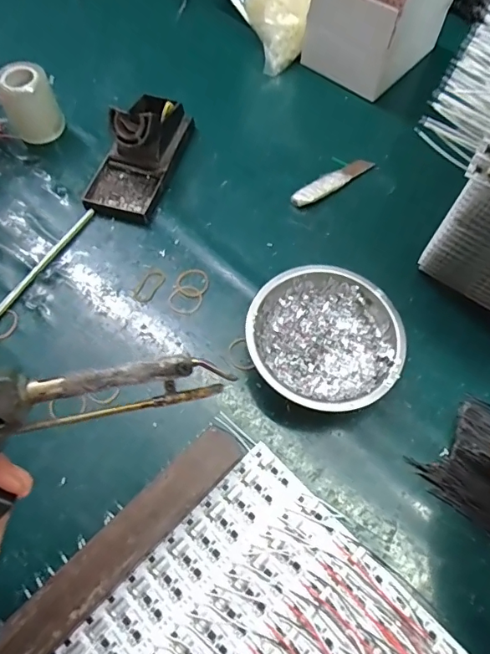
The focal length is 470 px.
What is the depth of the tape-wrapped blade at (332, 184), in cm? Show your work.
Opposite edges: (292, 204), (369, 161)
True size ≈ 9.2 cm
Size in the image = √((369 - 292)² + (204 - 161)²) = 88 px
Distance = focal length · true size / size in the image = 470 · 9.2 / 88 = 49.1 cm
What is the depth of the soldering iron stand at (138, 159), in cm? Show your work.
Opposite edges: (158, 96), (121, 219)
True size ≈ 13.0 cm
Size in the image = √((158 - 121)² + (219 - 96)²) = 128 px
Distance = focal length · true size / size in the image = 470 · 13.0 / 128 = 47.7 cm
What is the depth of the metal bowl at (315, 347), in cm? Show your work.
Opposite edges: (244, 338), (406, 338)
True size ≈ 13.7 cm
Size in the image = 406 - 244 = 162 px
Distance = focal length · true size / size in the image = 470 · 13.7 / 162 = 39.7 cm
